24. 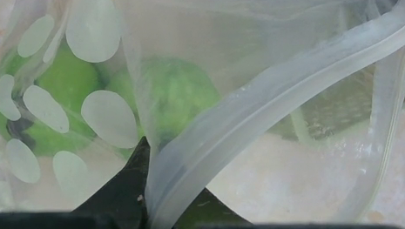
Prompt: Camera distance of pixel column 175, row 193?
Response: 9.1 centimetres

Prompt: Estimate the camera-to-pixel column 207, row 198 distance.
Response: 8.9 centimetres

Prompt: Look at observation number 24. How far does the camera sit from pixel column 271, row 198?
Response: 37.6 centimetres

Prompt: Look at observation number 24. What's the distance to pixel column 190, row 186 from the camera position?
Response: 9.5 centimetres

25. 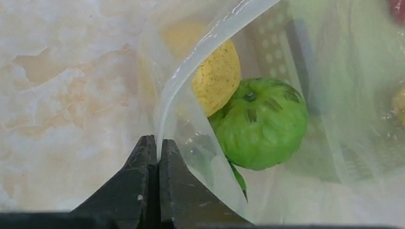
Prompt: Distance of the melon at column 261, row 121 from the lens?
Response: 26.9 centimetres

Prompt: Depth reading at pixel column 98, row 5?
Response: 33.4 centimetres

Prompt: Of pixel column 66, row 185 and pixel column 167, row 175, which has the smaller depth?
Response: pixel column 167, row 175

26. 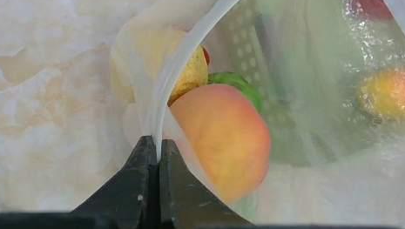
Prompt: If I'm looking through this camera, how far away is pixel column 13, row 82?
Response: 30.2 centimetres

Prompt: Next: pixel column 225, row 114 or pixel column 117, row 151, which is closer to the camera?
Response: pixel column 225, row 114

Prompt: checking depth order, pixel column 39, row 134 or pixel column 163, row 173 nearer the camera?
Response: pixel column 163, row 173

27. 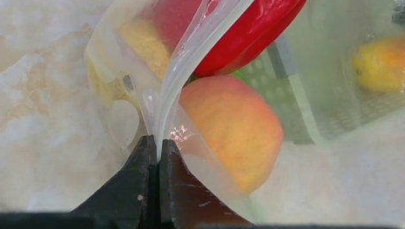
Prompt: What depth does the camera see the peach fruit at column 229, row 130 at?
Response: 20.1 centimetres

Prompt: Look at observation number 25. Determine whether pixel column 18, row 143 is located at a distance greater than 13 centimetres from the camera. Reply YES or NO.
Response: YES

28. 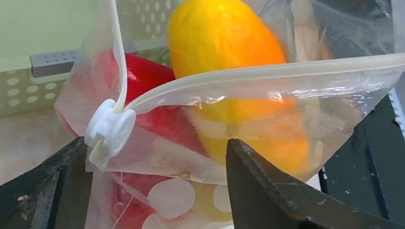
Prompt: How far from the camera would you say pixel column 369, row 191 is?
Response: 40.5 centimetres

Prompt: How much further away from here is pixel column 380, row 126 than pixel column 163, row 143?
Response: 31.6 centimetres

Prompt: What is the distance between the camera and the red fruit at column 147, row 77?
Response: 18.4 centimetres

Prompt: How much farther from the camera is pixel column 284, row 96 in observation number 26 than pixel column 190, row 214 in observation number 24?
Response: 25.0 centimetres

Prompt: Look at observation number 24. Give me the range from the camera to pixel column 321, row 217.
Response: 40.3 centimetres

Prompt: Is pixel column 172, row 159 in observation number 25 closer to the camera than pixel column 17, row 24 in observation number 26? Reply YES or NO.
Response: YES

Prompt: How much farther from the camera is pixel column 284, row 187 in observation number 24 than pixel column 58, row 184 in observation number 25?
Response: 8.3 centimetres

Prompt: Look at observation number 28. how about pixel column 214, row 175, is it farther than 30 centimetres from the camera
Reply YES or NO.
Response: NO

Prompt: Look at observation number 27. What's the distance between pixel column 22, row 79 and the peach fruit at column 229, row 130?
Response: 18.6 centimetres

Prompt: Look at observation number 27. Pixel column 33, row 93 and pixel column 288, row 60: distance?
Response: 20.7 centimetres

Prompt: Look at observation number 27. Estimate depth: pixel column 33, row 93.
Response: 29.2 centimetres

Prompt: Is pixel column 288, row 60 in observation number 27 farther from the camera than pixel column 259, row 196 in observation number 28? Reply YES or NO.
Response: YES

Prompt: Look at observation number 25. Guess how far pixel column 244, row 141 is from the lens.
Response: 27.2 centimetres

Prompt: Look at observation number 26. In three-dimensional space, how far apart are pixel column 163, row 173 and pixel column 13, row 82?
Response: 25.0 centimetres

